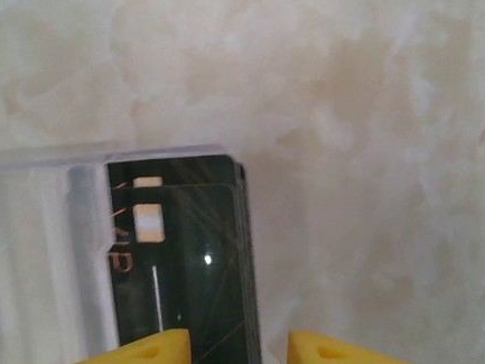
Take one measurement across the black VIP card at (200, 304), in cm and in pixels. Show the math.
Physical span ≈ 4.0 cm
Edges: (115, 312), (256, 299)
Span in the image = sqrt((256 - 115)^2 + (312 - 299)^2) = 142 px
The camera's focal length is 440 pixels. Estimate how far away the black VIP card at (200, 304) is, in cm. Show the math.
Distance = focal length * physical span / span in the image = 440 * 4.0 / 142 = 12.4 cm
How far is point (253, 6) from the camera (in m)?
0.186
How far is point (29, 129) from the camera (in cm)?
15.8
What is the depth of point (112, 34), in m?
0.166
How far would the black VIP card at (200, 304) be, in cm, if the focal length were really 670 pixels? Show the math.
Distance = focal length * physical span / span in the image = 670 * 4.0 / 142 = 18.9 cm
